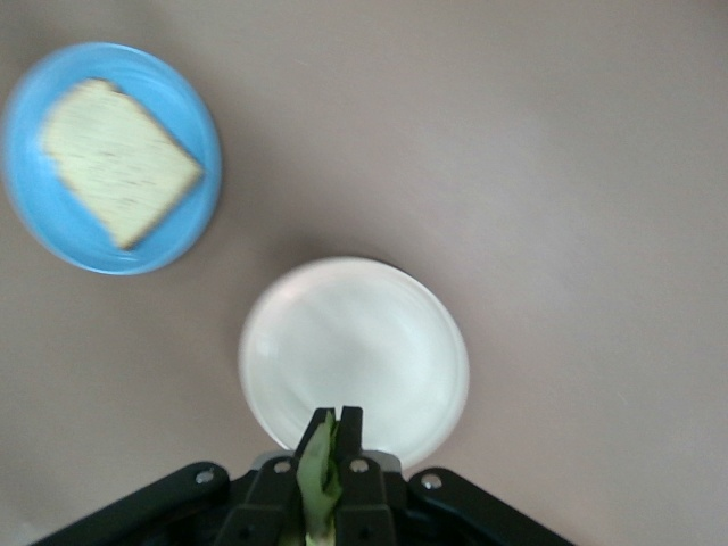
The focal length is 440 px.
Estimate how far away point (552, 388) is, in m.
0.398
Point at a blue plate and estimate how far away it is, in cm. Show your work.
Location: (67, 243)
Endpoints: (106, 273), (117, 44)
Size in the image = sqrt((117 - 106)**2 + (273 - 44)**2) = 229 px
Real size ~ 20.1 cm
Depth = focal length * real size / size in the image = 440 * 20.1 / 229 = 38.6 cm
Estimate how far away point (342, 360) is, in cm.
41.0
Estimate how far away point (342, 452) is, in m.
0.127
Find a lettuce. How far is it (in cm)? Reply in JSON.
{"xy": [317, 473], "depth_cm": 11.6}
